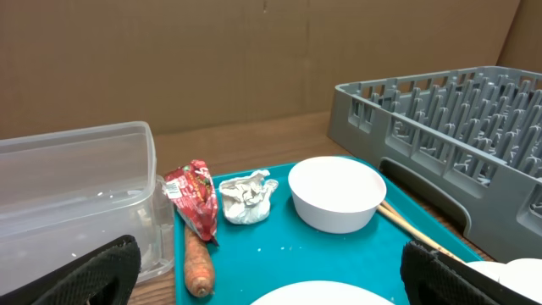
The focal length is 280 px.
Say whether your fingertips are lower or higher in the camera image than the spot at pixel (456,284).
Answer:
Higher.
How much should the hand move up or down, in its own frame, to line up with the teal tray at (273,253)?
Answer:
Down 6.4 in.
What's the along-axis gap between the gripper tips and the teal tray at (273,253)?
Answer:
6.1 in.
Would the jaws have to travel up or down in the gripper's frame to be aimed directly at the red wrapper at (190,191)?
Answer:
Down.
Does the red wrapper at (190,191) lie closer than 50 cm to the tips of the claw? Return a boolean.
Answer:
True
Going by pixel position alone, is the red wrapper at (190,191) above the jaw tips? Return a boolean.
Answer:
True.
